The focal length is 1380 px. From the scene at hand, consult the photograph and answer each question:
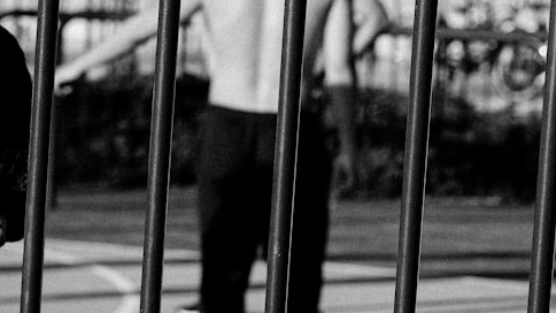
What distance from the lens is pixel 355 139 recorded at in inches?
247

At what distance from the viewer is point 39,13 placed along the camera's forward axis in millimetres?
2233

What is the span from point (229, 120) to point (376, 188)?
26.2 feet

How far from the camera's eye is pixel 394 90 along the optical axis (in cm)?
1485

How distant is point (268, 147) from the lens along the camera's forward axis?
205 inches

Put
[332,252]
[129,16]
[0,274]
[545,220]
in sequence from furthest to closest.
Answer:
[129,16]
[332,252]
[0,274]
[545,220]

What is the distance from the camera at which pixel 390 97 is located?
14.5 meters

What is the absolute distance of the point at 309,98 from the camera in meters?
5.44

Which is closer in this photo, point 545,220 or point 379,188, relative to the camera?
point 545,220

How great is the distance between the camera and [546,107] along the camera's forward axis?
201 cm

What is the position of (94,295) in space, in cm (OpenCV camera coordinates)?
(-99, 74, 748)

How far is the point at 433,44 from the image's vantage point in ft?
6.83

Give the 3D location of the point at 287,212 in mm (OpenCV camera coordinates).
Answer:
(15, 86, 2136)

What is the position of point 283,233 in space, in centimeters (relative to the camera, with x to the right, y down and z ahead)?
(1, 12, 215)

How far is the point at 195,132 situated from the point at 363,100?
5.77ft

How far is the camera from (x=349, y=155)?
247 inches

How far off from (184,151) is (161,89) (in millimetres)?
11845

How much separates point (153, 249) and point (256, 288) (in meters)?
5.46

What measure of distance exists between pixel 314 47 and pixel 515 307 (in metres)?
2.53

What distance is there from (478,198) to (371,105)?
1523 mm

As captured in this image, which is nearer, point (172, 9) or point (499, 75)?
point (172, 9)

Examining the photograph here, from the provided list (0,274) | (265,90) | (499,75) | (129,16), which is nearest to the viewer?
(265,90)

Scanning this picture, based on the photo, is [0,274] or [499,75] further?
[499,75]
